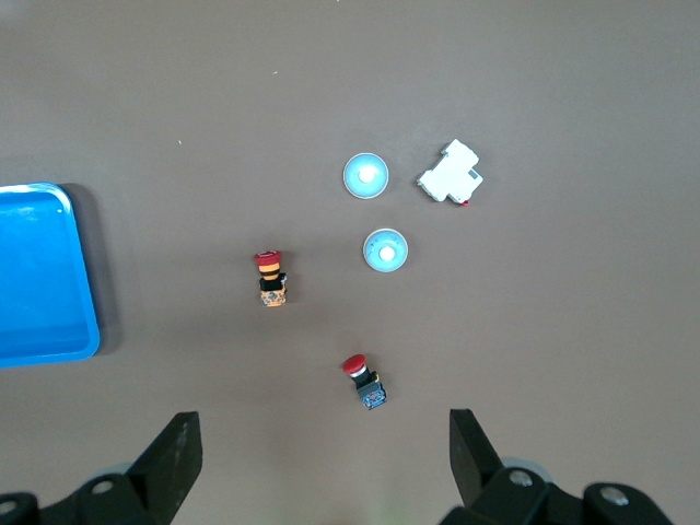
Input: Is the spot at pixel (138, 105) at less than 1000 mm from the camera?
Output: Yes
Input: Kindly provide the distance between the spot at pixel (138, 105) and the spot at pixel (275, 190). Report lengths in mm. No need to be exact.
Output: 225
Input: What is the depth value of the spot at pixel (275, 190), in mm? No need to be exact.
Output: 614
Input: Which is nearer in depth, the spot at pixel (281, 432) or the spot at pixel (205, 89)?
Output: spot at pixel (205, 89)
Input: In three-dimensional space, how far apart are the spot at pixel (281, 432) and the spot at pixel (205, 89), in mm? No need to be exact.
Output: 534
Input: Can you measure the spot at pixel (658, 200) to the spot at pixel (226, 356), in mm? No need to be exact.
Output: 684
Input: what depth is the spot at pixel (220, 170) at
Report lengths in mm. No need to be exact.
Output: 609
